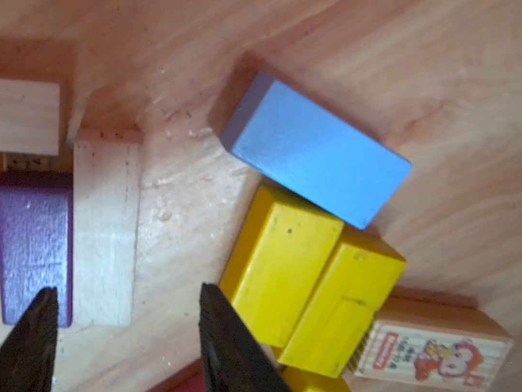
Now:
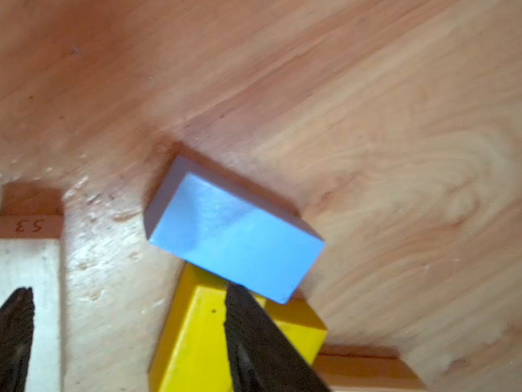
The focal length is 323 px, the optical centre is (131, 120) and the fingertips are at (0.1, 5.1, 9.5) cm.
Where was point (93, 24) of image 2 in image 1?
out of view
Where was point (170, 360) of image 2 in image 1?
[242, 278]
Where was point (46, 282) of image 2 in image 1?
[128, 188]
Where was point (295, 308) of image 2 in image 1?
[371, 240]
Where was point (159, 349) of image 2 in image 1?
[226, 273]
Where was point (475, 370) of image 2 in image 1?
out of view
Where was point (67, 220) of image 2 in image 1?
[146, 135]
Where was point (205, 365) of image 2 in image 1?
[277, 286]
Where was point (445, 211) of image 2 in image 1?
out of view
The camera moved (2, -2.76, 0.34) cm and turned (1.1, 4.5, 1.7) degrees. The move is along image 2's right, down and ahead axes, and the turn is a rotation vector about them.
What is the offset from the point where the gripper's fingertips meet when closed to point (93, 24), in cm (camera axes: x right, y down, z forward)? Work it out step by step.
Match in image 1: out of view, so can't triangulate
Depth by eye ≈ 10.9 cm
Right of the camera ≈ -1.3 cm
Down from the camera ≈ -3.0 cm
From the fingertips = (right, down, depth) − fingertips = (-1.3, -3.0, 10.9) − (0.1, 5.1, 9.5) = (-1.4, -8.1, 1.4) cm
Between the fingers? no
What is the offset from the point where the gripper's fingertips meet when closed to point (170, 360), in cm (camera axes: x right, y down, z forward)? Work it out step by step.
Match in image 1: (242, 278)
Lens distortion: small
Without the rotation = (242, 278) rotated by (-1.1, -4.5, -1.7) degrees = (220, 279)
Disparity in y = 279 − 360 = -81 px
Pixels from centre = 279 − 120 = 159 px
Depth = (focal length × move down − pixels from centre × move ahead) ÷ disparity = (323 × (-2.76) − 159 × 0.34) ÷ (-81) = (-891.48 − 54.06) ÷ (-81) = -945.54 ÷ (-81) = 11.7 cm
Right of the camera ≈ 1.4 cm
Down from the camera ≈ 8.1 cm
From the fingertips = (right, down, depth) − fingertips = (1.4, 8.1, 11.7) − (0.1, 5.1, 9.5) = (1.3, 3.0, 2.2) cm
Between the fingers? no
